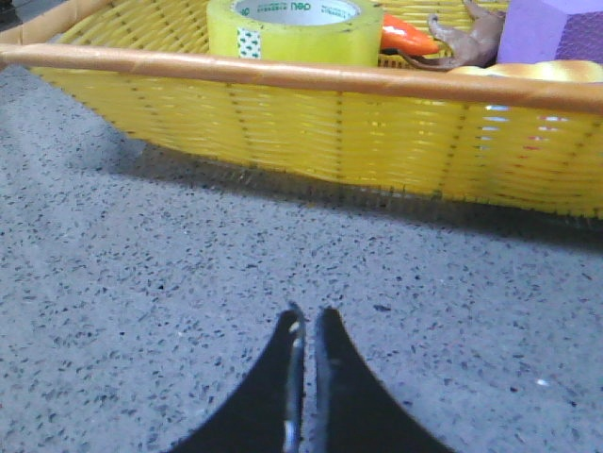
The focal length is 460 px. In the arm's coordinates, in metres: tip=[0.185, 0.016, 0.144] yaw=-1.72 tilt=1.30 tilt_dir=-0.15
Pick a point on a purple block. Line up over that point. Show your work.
Purple block: pixel (552, 31)
Spot straight below the gripper: (309, 424)
Gap right in the image ≈ 0.152 m
Gap up in the image ≈ 0.209 m
Image right, in the arm's axes = (cos(yaw), sin(yaw)) = (cos(-1.72), sin(-1.72)) = (-0.149, -0.989)
Image up, in the arm's axes = (-sin(yaw), cos(yaw)) = (0.989, -0.149)
Move = gap right · image right + gap up · image up = 0.152 · (-0.149, -0.989) + 0.209 · (0.989, -0.149) = (0.184, -0.181) m
Goal = tip + move = (0.185, 0.016) + (0.184, -0.181) = (0.369, -0.165) m
Distance to move = √(0.184² + (-0.181)²) = 0.258 m
Lined up to begin with (within 0.02 m)? 0.258 ≥ 0.02, so no
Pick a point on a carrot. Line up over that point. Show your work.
Carrot: pixel (407, 37)
Spot straight below the gripper: (309, 424)
Gap right in the image ≈ 0.080 m
Gap up in the image ≈ 0.273 m
Image right, in the arm's axes = (cos(yaw), sin(yaw)) = (cos(-1.72), sin(-1.72)) = (-0.149, -0.989)
Image up, in the arm's axes = (-sin(yaw), cos(yaw)) = (0.989, -0.149)
Move = gap right · image right + gap up · image up = 0.080 · (-0.149, -0.989) + 0.273 · (0.989, -0.149) = (0.258, -0.120) m
Goal = tip + move = (0.185, 0.016) + (0.258, -0.120) = (0.443, -0.104) m
Distance to move = √(0.258² + (-0.120)²) = 0.285 m
Lined up to begin with (within 0.02 m)? 0.285 ≥ 0.02, so no
